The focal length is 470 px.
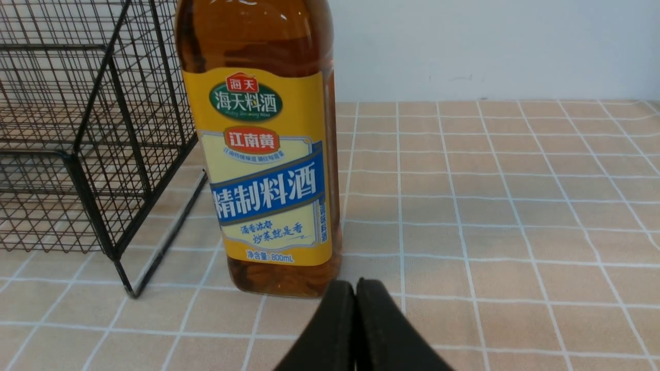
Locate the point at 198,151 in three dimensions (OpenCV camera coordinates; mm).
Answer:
(-136, -40, 483)

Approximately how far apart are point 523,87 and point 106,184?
1.601 ft

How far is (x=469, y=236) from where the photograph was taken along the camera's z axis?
0.380m

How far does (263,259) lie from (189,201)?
14.3 cm

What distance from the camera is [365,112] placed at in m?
0.572

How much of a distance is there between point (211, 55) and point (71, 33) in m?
0.463

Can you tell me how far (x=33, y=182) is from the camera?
1.487ft

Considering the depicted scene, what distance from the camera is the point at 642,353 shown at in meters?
0.291

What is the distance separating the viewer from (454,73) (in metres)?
0.582

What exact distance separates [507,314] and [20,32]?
0.646 metres

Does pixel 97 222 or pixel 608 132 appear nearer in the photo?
pixel 97 222

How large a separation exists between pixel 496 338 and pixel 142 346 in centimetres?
22.7

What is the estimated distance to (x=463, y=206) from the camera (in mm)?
414

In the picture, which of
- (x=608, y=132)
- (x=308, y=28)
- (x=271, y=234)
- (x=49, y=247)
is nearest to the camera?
(x=308, y=28)

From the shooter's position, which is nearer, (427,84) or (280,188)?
(280,188)

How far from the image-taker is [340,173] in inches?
18.16

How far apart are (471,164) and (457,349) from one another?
225 mm

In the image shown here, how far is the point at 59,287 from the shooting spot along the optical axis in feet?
1.127

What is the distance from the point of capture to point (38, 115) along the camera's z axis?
588 mm

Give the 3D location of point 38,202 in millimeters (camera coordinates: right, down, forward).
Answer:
(-250, 11, 402)

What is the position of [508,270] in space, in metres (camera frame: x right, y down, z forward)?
(0.133, 0.060, 0.349)

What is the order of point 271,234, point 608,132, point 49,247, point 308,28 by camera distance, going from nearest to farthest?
point 308,28
point 271,234
point 49,247
point 608,132

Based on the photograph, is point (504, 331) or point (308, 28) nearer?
point (308, 28)
